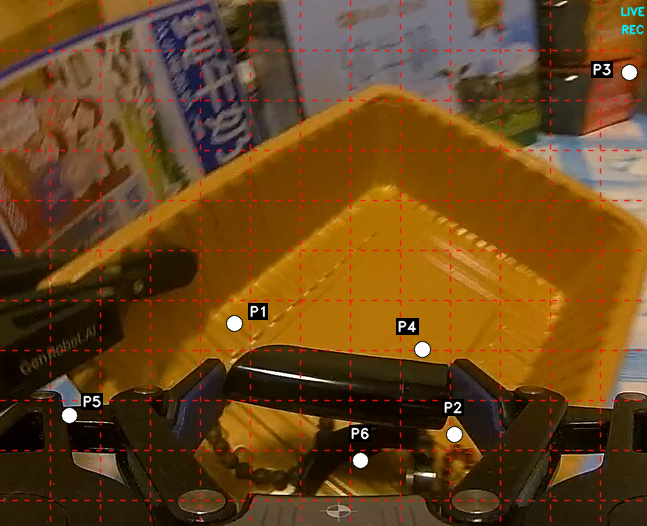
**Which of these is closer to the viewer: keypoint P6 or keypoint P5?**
keypoint P5

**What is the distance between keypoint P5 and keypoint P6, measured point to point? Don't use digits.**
fourteen centimetres

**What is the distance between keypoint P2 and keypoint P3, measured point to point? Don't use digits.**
fifty centimetres

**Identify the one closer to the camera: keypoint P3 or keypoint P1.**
keypoint P1

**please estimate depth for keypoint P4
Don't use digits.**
twenty-five centimetres

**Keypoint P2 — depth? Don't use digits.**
nineteen centimetres

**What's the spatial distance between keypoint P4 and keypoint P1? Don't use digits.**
ten centimetres

